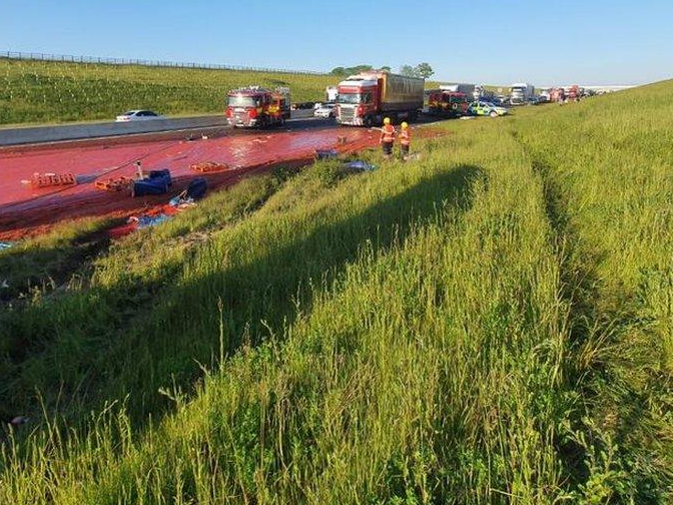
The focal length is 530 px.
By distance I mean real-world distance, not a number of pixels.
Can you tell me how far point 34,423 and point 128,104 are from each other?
180ft

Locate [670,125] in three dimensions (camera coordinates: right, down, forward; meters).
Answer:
(9.50, -3.62, 15.72)

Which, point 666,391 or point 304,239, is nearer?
point 666,391

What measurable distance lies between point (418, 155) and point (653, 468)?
15.4 meters

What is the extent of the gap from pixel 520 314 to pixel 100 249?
7694 mm

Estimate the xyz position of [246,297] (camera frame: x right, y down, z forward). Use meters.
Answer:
(-0.88, 0.43, 5.08)

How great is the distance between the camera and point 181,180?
16.2 metres

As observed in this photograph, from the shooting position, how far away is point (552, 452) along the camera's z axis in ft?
7.78

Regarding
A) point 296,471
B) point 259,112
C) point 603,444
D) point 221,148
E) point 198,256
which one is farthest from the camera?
point 259,112

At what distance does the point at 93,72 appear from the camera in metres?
75.5

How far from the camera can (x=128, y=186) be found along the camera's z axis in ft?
47.5

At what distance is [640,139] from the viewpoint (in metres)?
14.1

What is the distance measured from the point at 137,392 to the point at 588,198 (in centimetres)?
725

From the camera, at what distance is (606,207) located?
7.22 metres

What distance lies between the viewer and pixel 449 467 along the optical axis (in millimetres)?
2432

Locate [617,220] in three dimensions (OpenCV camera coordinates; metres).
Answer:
(3.24, -0.37, 6.35)

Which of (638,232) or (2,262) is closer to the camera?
(638,232)

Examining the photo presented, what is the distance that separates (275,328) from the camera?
4344 millimetres

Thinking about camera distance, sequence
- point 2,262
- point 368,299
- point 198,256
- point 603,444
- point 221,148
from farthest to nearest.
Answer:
point 221,148 → point 2,262 → point 198,256 → point 368,299 → point 603,444

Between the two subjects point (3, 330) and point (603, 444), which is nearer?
point (603, 444)

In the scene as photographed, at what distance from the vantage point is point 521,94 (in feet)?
258

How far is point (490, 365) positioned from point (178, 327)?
279 centimetres

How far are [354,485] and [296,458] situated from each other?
336mm
